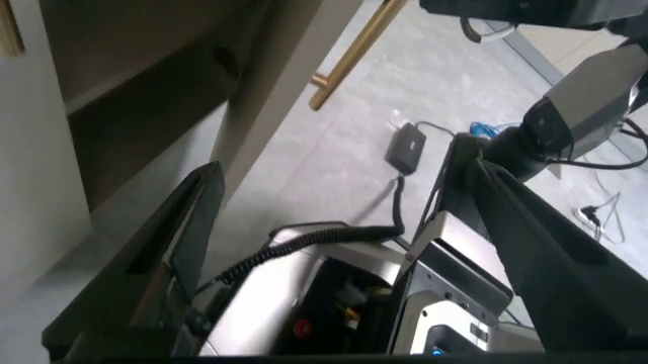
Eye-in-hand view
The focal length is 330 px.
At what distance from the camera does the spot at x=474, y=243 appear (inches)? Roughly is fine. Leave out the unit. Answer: 18
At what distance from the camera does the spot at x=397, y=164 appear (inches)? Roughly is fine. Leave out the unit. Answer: 50
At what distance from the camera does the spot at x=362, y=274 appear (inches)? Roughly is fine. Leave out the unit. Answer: 25
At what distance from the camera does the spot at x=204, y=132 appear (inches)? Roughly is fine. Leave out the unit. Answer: 31
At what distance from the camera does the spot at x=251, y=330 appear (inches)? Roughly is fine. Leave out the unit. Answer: 20
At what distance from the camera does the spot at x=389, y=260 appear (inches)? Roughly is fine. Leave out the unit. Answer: 26
